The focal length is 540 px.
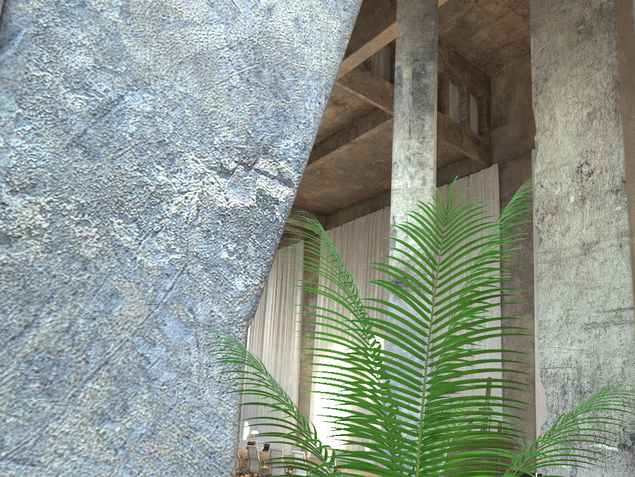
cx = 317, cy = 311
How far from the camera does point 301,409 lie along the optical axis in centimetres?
1997

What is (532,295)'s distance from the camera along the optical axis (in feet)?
43.6

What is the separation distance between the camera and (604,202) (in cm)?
355

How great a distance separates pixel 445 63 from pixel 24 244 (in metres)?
15.2

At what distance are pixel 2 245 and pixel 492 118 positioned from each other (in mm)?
16101

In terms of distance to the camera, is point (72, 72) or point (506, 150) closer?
point (72, 72)

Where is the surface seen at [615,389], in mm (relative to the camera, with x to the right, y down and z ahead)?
(1800, 467, 3292)

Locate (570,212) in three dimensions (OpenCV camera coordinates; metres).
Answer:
(1.73, -0.68, 3.72)

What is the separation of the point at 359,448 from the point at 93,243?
16494 mm

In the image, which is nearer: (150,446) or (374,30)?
(150,446)

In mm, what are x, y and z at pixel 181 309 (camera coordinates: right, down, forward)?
(-315, -6, 1262)

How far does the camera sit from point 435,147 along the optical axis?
13.4ft

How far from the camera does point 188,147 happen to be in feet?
4.36

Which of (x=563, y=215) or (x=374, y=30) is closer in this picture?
(x=563, y=215)

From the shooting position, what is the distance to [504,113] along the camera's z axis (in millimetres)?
14923

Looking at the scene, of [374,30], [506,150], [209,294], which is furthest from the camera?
[506,150]

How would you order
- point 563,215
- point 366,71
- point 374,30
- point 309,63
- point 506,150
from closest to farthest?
1. point 309,63
2. point 563,215
3. point 374,30
4. point 366,71
5. point 506,150

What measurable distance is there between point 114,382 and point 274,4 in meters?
1.14

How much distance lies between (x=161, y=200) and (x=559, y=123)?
3.54m

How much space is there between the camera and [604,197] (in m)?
3.55

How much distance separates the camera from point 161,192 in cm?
127

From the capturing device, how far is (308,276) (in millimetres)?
21046

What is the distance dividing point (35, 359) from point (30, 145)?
17.1 inches
